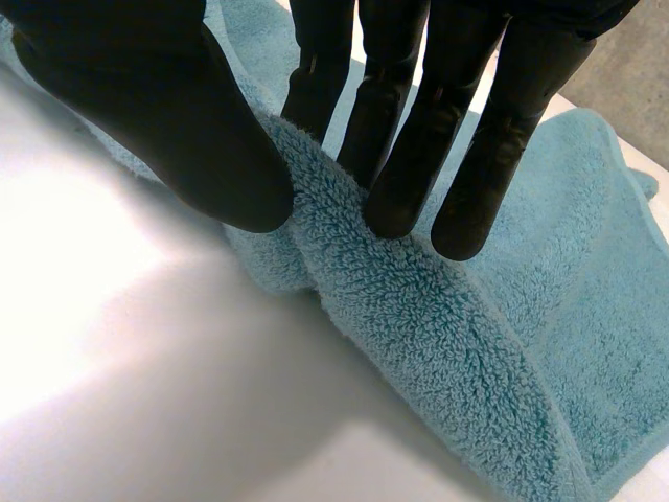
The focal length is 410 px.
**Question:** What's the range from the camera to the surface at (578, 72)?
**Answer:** 61.3 centimetres from the camera.

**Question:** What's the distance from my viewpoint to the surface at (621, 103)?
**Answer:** 58.6 centimetres.

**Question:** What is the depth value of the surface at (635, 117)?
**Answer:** It's about 58.0 centimetres away.

